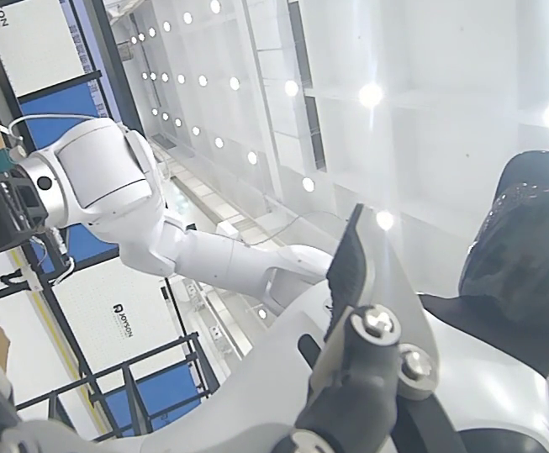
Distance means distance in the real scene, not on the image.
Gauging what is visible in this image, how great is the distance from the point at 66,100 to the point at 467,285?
3.035 metres

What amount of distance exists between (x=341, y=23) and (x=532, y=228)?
17.539 feet

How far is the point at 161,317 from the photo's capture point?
12.580 feet

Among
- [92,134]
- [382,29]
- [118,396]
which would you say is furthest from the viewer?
[382,29]

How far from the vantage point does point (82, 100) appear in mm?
2867

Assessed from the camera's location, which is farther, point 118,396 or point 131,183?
point 118,396

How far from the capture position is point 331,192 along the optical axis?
6115mm

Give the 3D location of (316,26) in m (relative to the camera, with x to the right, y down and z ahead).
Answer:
(0.576, -2.637, 5.437)

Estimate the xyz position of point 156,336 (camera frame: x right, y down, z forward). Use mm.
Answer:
(-1121, 1086, 3875)

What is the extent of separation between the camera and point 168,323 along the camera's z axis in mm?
3894

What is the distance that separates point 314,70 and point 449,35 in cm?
164.2

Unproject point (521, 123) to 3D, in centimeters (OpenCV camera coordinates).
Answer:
(240.3, -103.3, 458.2)

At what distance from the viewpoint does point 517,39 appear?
437.6 cm

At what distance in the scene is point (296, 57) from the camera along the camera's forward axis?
18.866ft

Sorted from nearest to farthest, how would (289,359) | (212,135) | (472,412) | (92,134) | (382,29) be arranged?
1. (92,134)
2. (472,412)
3. (289,359)
4. (382,29)
5. (212,135)

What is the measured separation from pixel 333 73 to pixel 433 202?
79.60 inches

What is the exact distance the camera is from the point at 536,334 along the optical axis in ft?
1.819

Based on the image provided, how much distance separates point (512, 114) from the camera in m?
4.595

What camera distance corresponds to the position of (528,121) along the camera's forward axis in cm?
457.0

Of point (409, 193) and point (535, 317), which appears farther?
point (409, 193)

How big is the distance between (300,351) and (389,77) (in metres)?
5.120

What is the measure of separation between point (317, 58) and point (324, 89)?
1.405 ft

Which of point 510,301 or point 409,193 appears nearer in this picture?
point 510,301
